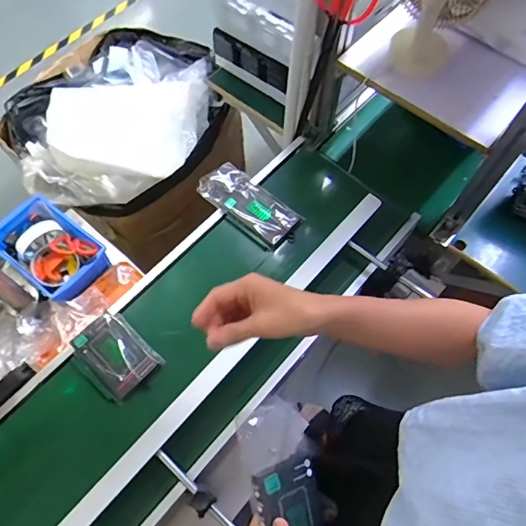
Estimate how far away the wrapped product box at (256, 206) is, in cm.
86.4
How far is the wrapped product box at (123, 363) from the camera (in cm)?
73.0
